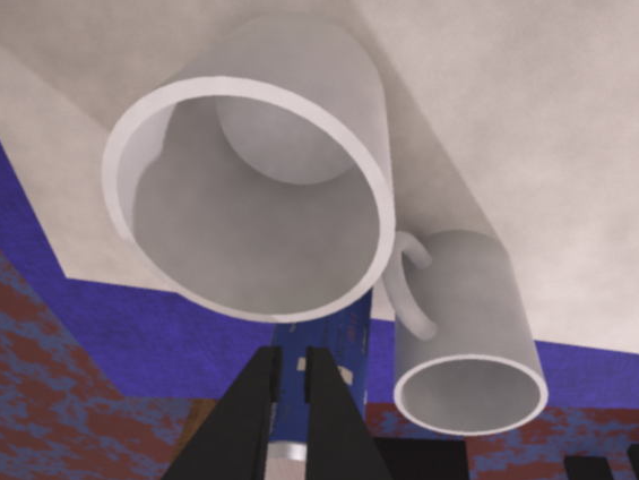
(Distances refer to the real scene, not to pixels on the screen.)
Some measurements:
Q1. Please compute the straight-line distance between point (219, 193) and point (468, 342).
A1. approx. 13.4 cm

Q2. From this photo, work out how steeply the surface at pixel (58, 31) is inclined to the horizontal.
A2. approx. 0 degrees

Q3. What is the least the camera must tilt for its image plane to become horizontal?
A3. approx. 40 degrees

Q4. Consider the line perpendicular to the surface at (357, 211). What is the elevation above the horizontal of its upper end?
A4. approx. 3 degrees

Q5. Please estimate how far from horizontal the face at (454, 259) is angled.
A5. approx. 90 degrees

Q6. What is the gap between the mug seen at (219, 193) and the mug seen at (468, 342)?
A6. approx. 1.8 cm

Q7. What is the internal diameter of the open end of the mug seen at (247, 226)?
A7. approx. 8.9 cm

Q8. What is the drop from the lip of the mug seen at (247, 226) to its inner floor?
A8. approx. 9.0 cm

